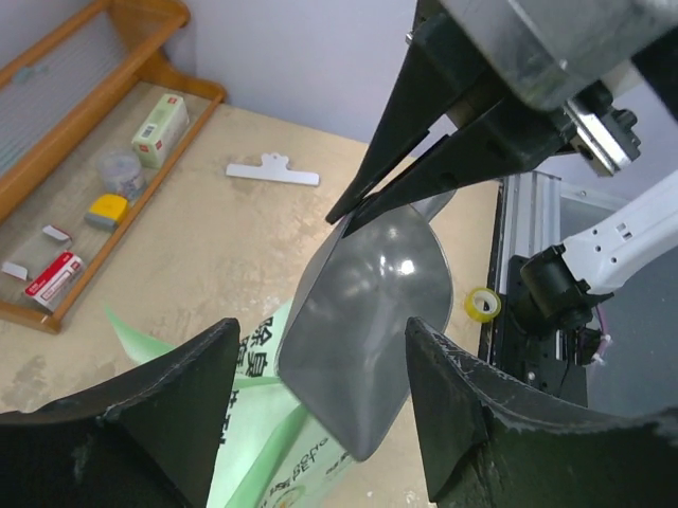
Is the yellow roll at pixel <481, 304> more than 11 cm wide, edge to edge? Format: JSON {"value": false}
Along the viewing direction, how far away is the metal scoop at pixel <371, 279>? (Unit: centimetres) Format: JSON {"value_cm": 22.8}
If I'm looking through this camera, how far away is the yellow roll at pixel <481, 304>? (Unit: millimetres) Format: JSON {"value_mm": 580}
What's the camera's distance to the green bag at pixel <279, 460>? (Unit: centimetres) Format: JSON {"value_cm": 20.1}
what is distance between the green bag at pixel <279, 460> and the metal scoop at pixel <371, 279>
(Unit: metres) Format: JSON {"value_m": 0.103}
